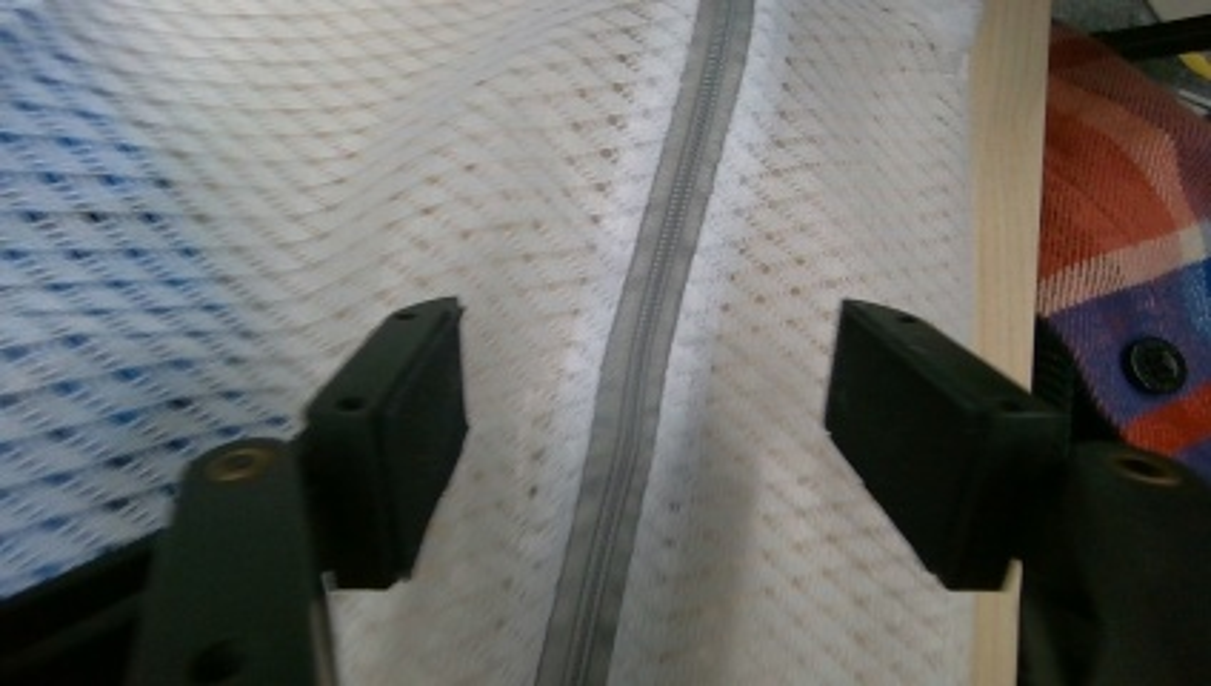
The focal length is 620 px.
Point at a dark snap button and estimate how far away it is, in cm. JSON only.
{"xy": [1152, 361], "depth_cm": 14.8}
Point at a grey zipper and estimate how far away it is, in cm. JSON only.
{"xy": [649, 344], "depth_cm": 12.5}
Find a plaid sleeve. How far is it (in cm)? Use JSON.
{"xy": [1126, 184], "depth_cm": 16.4}
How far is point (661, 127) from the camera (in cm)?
13.9
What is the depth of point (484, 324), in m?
0.123
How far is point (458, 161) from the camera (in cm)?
13.2
